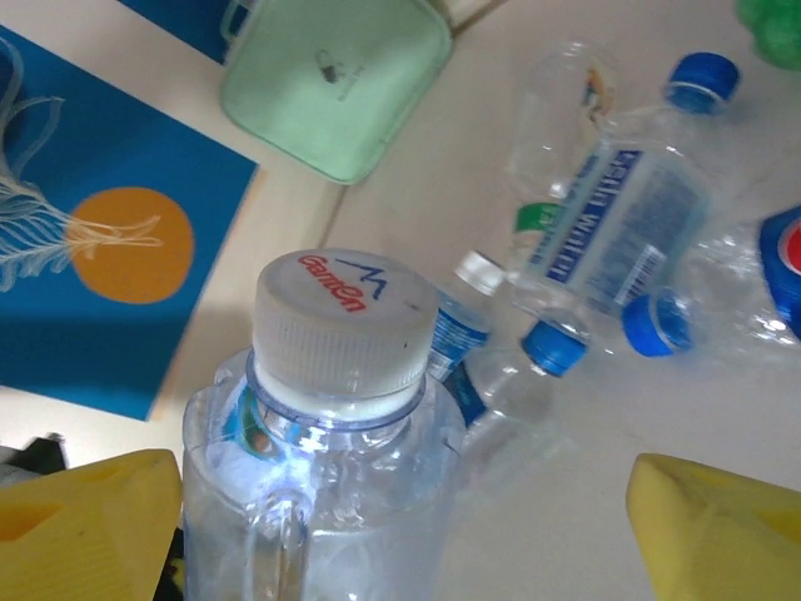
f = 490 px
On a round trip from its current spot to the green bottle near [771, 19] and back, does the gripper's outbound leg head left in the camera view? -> no
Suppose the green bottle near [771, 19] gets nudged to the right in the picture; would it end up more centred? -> no
